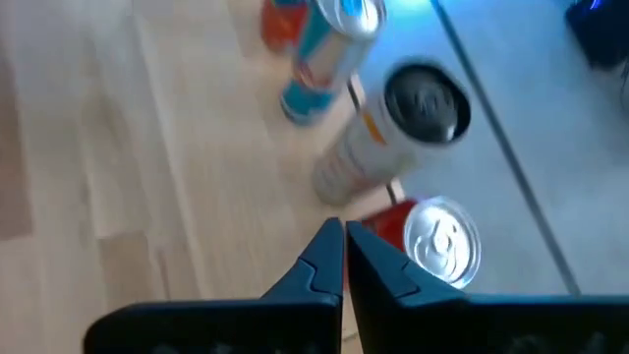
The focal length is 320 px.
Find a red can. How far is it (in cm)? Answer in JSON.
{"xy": [437, 241], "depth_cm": 18.9}
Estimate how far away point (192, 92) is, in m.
0.304
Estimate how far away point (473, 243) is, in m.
0.195
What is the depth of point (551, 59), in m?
1.970
